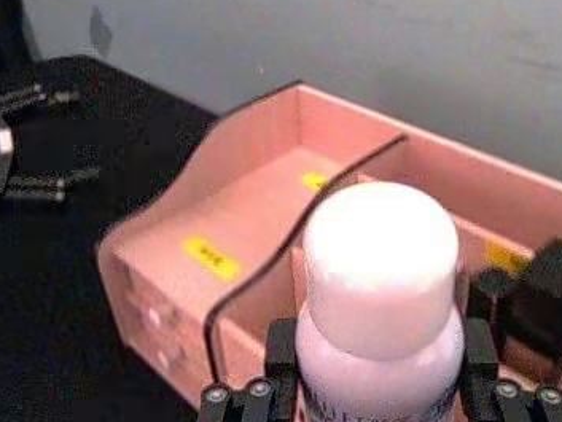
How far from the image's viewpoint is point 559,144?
0.44m

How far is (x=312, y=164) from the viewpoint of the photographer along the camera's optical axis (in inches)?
19.12

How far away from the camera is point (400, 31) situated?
1.631ft

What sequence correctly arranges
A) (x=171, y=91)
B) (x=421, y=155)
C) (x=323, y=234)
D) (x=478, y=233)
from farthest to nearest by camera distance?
(x=171, y=91) → (x=421, y=155) → (x=478, y=233) → (x=323, y=234)

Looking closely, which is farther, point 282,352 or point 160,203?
point 160,203

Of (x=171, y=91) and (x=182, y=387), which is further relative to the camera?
(x=171, y=91)

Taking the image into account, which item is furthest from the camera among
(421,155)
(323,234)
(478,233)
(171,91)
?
(171,91)

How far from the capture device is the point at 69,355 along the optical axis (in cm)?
46.5

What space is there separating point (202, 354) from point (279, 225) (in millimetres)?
95

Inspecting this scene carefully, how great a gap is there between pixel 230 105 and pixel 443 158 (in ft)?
1.27

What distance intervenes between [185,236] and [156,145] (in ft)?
0.98

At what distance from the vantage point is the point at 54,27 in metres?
0.99

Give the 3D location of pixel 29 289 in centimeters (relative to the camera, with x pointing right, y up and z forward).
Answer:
(-19.6, -6.0, 52.5)

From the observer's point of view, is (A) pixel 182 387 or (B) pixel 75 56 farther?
(B) pixel 75 56

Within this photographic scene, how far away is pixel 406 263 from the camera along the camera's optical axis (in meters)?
0.12

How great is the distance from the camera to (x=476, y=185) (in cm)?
38.7

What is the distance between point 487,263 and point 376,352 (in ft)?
0.74

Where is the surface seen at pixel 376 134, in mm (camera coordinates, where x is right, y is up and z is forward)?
(68, 54, 436)

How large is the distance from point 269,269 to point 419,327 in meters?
0.24

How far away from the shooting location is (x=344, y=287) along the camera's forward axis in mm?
123

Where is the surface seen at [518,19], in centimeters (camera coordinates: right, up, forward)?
(16.6, 13.4, 41.5)

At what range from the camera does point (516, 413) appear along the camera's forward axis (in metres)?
0.13

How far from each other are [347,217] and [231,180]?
0.35 m
